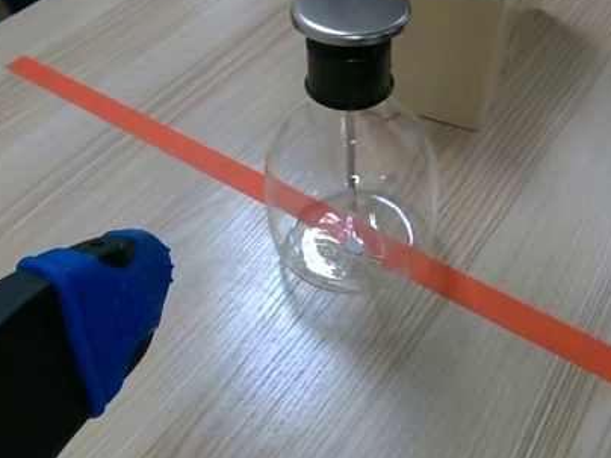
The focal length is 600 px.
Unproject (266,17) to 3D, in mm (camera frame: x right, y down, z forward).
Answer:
(-33, -183, 517)

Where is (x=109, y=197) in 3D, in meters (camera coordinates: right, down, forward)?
(-0.127, -0.021, 0.399)

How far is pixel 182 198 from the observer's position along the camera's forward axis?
0.39 m

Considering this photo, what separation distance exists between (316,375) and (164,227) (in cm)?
14.0

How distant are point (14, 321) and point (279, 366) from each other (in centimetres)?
24.2

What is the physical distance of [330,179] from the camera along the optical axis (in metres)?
0.29

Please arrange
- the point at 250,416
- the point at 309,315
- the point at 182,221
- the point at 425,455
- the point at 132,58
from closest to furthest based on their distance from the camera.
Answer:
1. the point at 425,455
2. the point at 250,416
3. the point at 309,315
4. the point at 182,221
5. the point at 132,58

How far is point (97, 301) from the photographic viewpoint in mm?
93

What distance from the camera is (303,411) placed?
0.29 m

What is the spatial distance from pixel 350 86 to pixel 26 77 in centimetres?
34.6

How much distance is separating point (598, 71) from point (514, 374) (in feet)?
0.88

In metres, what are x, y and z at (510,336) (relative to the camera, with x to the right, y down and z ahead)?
(0.109, 0.057, 0.307)

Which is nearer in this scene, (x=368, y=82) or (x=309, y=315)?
(x=368, y=82)

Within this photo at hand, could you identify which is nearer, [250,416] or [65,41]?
[250,416]

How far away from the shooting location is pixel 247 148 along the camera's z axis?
0.42 m

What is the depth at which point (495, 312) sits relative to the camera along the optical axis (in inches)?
12.49

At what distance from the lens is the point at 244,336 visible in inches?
12.78

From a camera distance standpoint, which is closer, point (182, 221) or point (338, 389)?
point (338, 389)

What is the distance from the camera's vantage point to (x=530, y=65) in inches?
17.54

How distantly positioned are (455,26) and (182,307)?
0.761 feet

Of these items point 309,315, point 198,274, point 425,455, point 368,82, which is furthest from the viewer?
point 198,274

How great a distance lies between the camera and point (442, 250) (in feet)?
1.14
